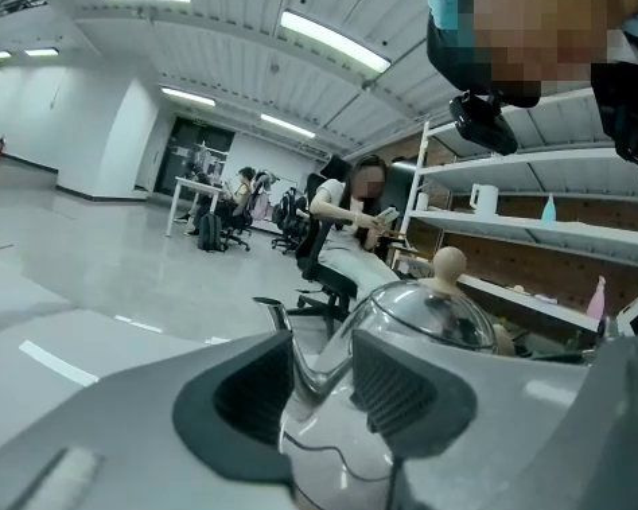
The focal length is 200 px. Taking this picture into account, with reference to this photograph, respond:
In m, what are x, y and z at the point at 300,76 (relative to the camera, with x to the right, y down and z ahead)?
(-0.291, -2.663, 2.360)

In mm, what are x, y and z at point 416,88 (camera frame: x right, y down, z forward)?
(1282, -2152, 1970)

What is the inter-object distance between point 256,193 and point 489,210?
2568mm

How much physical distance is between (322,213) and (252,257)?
1.816 m

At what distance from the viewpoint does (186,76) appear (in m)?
2.609

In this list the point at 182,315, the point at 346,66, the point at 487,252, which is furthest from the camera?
the point at 346,66

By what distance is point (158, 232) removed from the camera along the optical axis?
2.158m

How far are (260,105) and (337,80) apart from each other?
6.758 ft

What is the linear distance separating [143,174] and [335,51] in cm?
457.8

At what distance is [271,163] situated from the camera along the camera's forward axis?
14.324 feet

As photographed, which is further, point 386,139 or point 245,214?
point 386,139

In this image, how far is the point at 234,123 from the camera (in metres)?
3.861

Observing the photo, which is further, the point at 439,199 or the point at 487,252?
the point at 439,199

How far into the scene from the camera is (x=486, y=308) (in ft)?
4.753

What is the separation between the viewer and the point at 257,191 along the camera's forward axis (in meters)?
2.615

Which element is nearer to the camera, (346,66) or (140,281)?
(140,281)

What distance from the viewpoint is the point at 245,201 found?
2.505m

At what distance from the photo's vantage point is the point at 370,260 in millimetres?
1127

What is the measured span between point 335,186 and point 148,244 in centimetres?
190.3

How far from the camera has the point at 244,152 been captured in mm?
4103

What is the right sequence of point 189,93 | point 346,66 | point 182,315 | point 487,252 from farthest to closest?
point 189,93 > point 346,66 > point 487,252 > point 182,315

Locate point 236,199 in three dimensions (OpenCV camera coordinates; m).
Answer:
(-1.096, -0.711, 2.505)

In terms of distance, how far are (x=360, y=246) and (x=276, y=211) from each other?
3.072 meters
